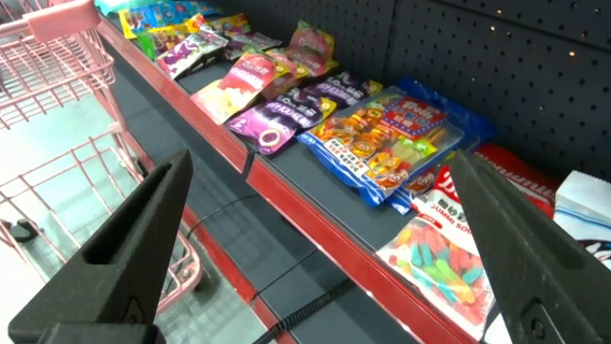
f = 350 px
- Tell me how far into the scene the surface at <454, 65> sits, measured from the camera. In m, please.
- about 0.550 m
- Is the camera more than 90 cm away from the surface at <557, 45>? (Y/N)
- N
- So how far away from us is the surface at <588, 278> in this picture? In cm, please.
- about 7.7 cm
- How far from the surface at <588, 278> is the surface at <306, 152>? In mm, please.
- about 463 mm
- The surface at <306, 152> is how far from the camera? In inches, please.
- about 21.0 in
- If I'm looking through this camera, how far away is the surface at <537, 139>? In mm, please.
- about 510 mm
